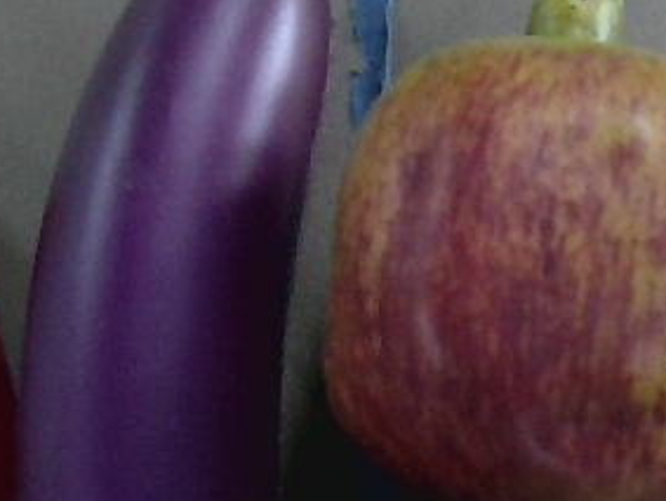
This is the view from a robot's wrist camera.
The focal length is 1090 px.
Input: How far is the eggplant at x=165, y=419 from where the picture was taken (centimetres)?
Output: 17.3 centimetres
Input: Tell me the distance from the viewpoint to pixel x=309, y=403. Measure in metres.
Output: 0.208 metres
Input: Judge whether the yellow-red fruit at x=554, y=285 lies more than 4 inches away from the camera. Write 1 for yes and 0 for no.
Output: 1
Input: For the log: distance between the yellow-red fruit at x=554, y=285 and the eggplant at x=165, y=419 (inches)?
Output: 2.7 inches
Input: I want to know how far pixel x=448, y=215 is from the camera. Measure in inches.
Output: 5.5 inches
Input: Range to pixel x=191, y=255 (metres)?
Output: 0.180 metres
